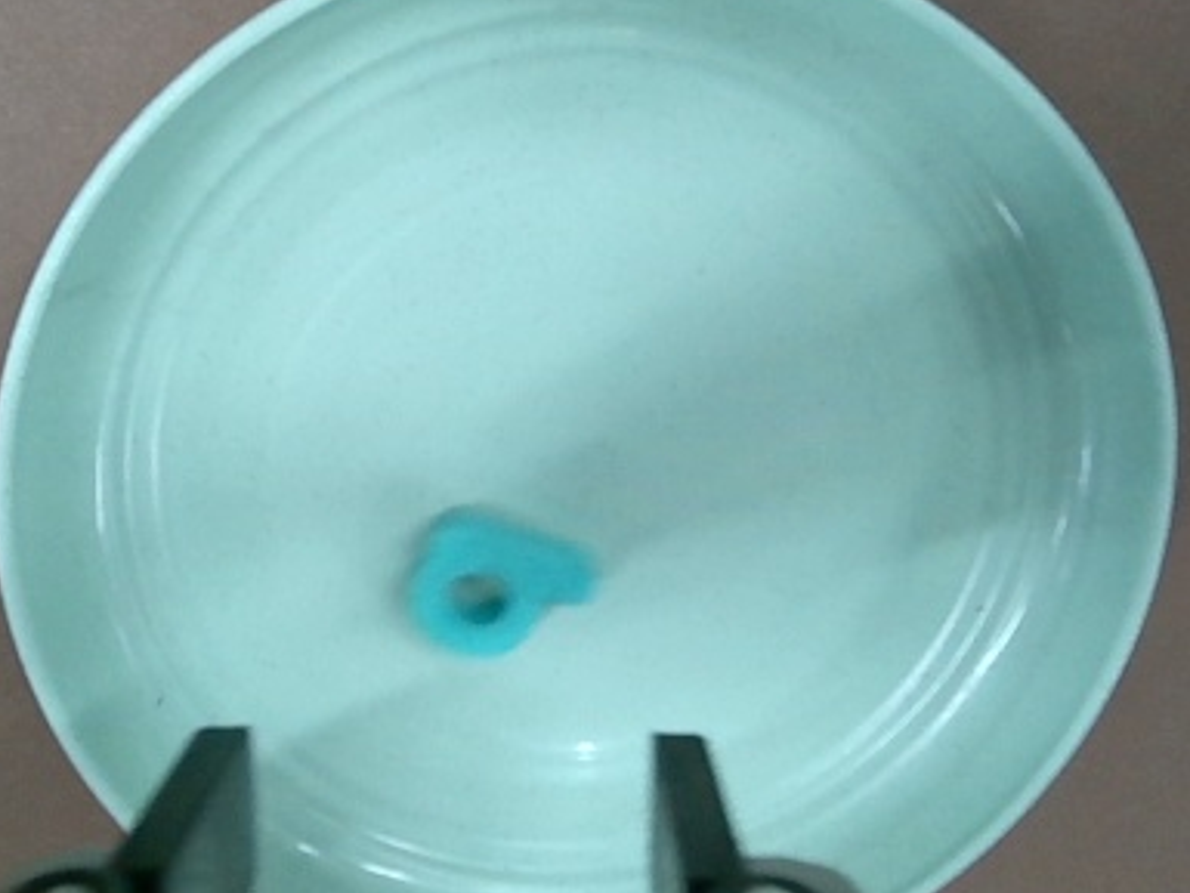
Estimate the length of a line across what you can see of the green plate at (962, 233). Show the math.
Real span ≈ 19.5 cm
Edge pixels: (20, 648), (1143, 264)
Apparent span = sqrt((1143 - 20)^2 + (648 - 264)^2) = 1187 px
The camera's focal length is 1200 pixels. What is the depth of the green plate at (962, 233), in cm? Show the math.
Depth = focal length * real span / apparent span = 1200 * 19.5 / 1187 = 19.7 cm
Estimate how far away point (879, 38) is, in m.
0.19
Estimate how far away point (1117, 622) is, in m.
0.21
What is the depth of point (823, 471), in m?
0.22
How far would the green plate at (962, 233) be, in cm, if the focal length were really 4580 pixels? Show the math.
Depth = focal length * real span / apparent span = 4580 * 19.5 / 1187 = 75.2 cm
